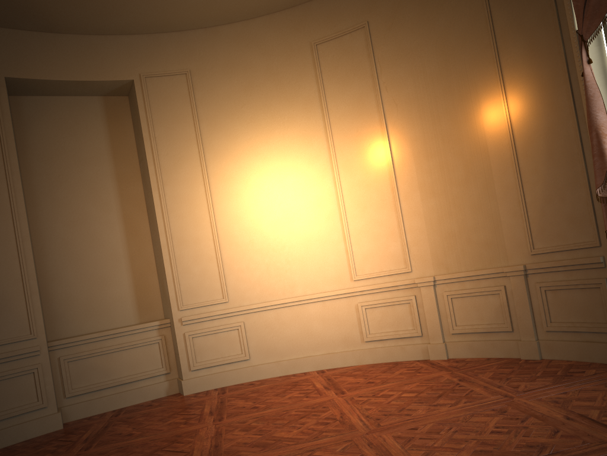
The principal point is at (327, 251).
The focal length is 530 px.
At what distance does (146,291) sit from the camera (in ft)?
21.3

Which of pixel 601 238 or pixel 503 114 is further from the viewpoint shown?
pixel 503 114

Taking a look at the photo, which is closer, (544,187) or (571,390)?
(571,390)

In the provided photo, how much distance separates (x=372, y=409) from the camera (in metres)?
4.18

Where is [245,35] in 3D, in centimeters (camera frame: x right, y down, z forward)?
(-99, -260, 632)

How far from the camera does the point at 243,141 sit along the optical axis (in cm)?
630

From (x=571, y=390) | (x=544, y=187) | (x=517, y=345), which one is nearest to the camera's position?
(x=571, y=390)

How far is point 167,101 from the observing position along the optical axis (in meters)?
6.25

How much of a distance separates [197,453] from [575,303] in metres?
3.35

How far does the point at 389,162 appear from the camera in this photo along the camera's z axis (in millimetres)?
5803

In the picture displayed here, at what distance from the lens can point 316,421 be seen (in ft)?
13.6

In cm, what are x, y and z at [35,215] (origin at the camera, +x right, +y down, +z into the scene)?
(-334, -42, 602)

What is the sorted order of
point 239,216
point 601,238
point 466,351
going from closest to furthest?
1. point 601,238
2. point 466,351
3. point 239,216

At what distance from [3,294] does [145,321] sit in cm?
162

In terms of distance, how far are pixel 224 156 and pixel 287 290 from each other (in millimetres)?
1769

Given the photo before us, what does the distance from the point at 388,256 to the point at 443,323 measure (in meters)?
0.94

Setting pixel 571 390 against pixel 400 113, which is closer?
pixel 571 390

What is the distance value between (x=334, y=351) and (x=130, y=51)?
426 cm

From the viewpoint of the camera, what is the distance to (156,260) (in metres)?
6.50

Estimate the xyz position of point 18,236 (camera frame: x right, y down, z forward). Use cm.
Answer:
(-318, -16, 540)

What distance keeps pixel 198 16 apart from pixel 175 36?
17.4 inches

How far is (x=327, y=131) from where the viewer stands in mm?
6092

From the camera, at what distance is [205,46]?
633 centimetres
